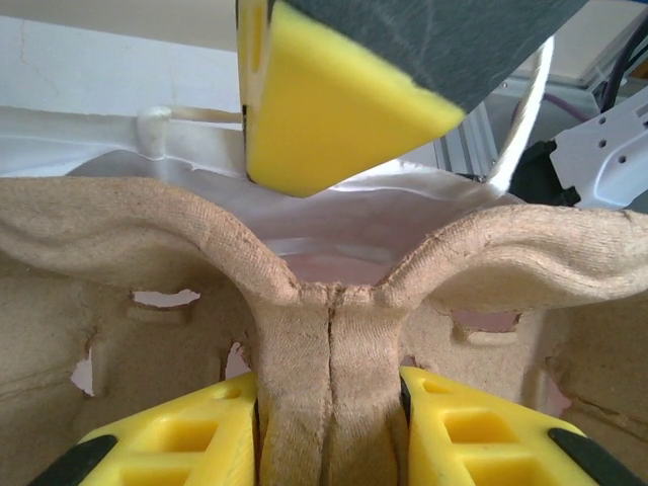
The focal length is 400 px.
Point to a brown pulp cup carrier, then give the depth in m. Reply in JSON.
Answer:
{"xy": [329, 354], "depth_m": 0.072}

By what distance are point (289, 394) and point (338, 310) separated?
0.056 feet

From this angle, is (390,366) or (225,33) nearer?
(390,366)

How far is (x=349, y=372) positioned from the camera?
0.072 meters

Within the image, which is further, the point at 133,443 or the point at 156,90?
the point at 156,90

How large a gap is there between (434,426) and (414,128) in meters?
0.049

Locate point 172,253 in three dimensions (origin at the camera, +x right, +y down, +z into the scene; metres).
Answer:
(-0.034, 0.003, 0.088)

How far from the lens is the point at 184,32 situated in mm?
531

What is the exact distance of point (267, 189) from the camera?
0.096m

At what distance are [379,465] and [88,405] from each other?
8.7 cm

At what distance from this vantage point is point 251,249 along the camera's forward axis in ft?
0.238

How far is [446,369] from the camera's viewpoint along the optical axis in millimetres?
105

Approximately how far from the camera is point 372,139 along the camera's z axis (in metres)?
0.069

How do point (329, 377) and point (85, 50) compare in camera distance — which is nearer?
point (329, 377)

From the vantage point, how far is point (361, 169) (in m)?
0.079

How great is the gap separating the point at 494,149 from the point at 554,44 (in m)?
0.202

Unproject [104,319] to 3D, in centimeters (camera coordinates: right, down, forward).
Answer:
(-6.1, 2.1, 11.0)

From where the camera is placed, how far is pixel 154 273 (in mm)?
98
